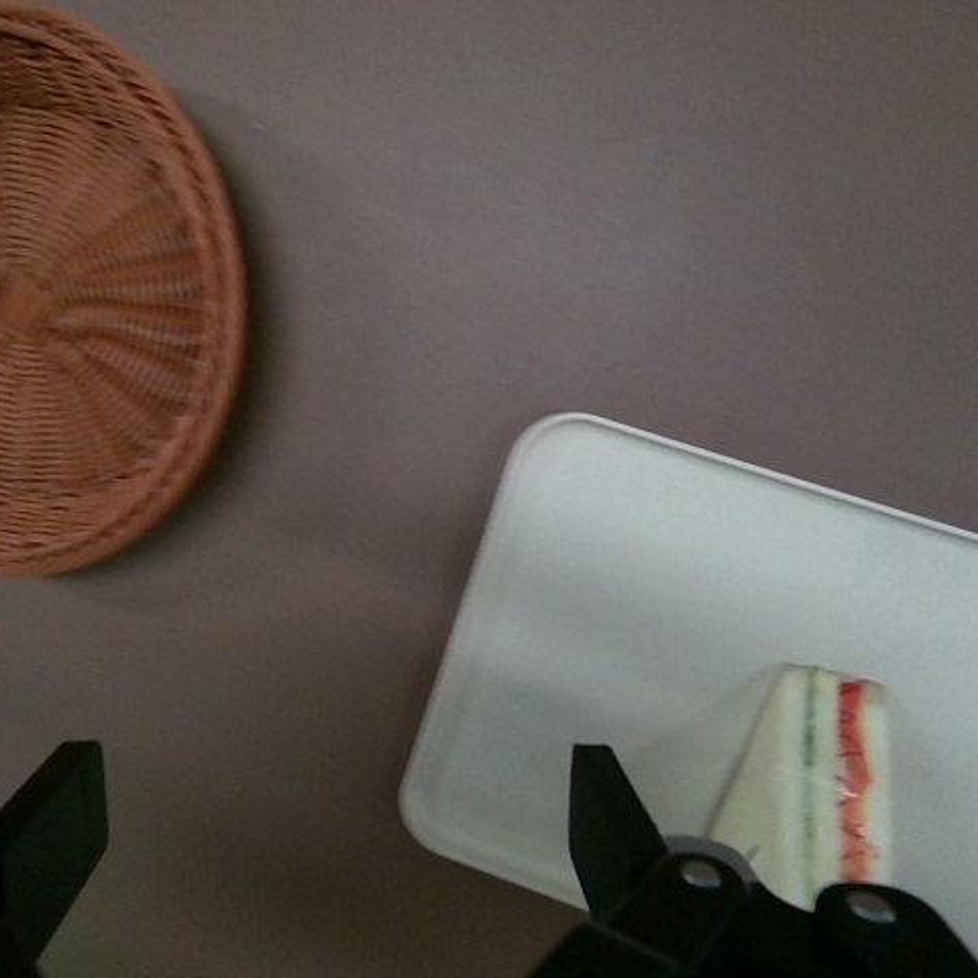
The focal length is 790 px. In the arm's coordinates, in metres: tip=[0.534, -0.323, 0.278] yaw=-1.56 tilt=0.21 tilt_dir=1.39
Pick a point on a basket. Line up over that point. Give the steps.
Basket: pixel (1, 263)
Where the gripper would land: (479, 531)
Error right in the picture ≈ -0.272 m
Error up in the picture ≈ 0.153 m
Picture right, in the arm's axes = (cos(yaw), sin(yaw)) = (cos(-1.56), sin(-1.56)) = (0.011, -1.000)
Picture up, in the arm's axes = (-sin(yaw), cos(yaw)) = (1.000, 0.011)
Move = error right × picture right + error up × picture up = -0.272 × (0.011, -1.000) + 0.153 × (1.000, 0.011) = (0.150, 0.274) m
New position = tip + move = (0.534, -0.323) + (0.150, 0.274) = (0.684, -0.049) m
Length of the move = √(0.150² + 0.274²) = 0.312 m
Lined up before moving (within 0.02 m)? 0.312 ≥ 0.02, so no
